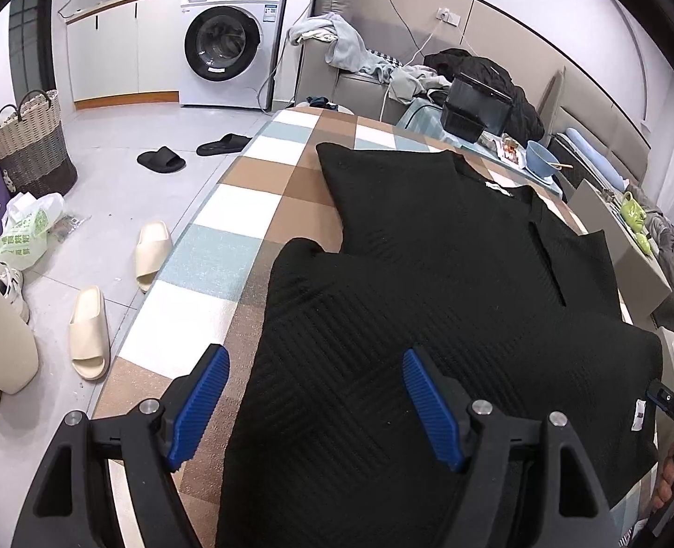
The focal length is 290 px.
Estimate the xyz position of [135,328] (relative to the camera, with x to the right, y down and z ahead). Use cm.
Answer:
(-14.3, 3.9, 16.8)

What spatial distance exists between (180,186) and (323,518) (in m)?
1.256

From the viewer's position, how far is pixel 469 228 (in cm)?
33.9

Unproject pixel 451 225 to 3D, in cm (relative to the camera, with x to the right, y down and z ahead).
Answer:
(13.8, -5.8, 32.6)

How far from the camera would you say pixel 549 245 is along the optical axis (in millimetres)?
389

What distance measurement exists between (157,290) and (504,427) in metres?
0.228

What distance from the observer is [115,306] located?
65.6 cm

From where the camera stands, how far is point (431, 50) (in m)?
1.691

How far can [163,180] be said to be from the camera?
1.065 meters

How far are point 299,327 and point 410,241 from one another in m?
0.167

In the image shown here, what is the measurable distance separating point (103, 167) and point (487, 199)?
1650 mm

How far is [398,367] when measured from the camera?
0.163 metres

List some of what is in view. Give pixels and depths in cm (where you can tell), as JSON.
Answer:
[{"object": "checked table", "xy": [231, 208], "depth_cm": 26.8}, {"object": "basket", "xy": [32, 143]}]

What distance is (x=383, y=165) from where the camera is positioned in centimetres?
37.8

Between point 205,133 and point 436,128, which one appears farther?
point 205,133

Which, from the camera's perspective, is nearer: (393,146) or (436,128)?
(393,146)

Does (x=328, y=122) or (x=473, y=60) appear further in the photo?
(x=473, y=60)

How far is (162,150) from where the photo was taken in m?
1.134
